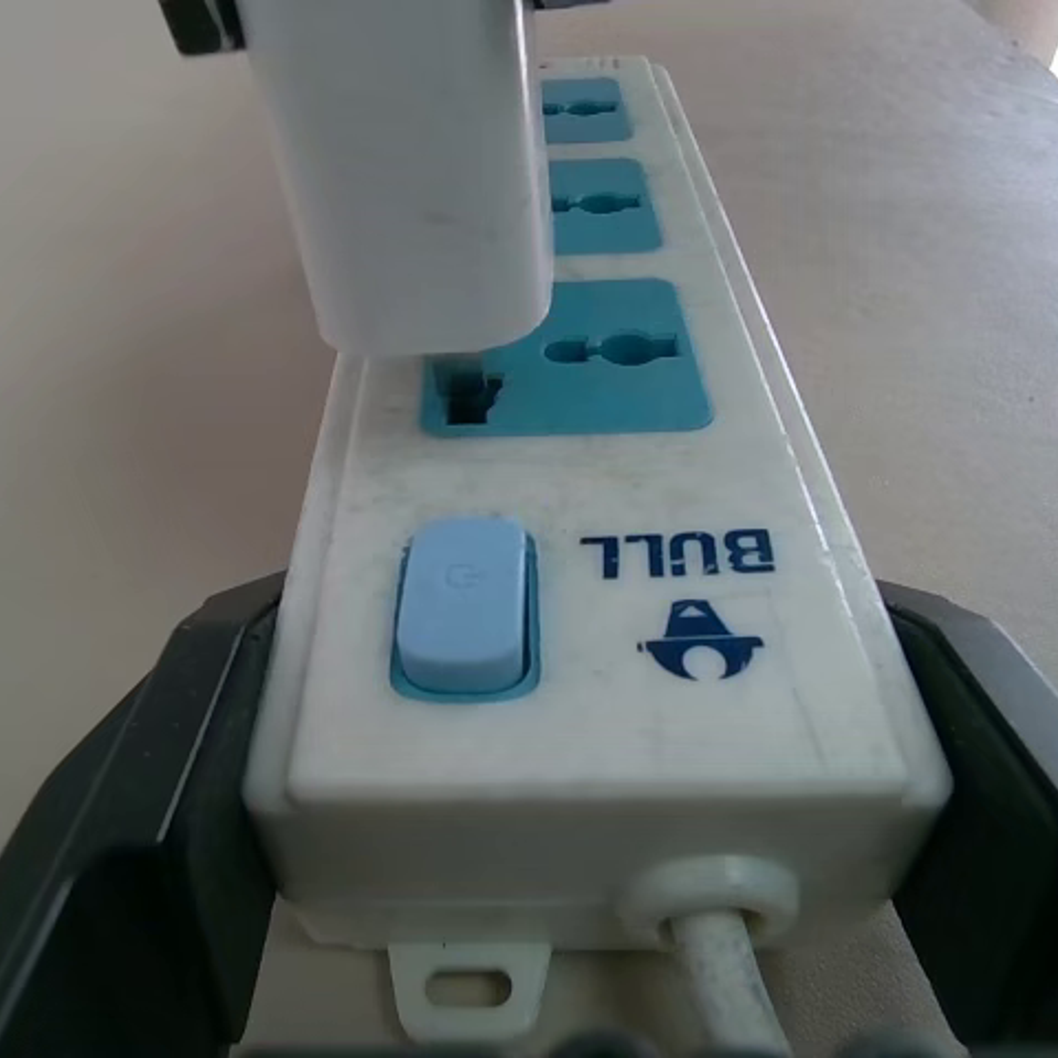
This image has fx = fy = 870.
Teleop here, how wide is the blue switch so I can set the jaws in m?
0.011 m
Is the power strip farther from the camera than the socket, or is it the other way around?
the socket
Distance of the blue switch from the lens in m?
0.075 m
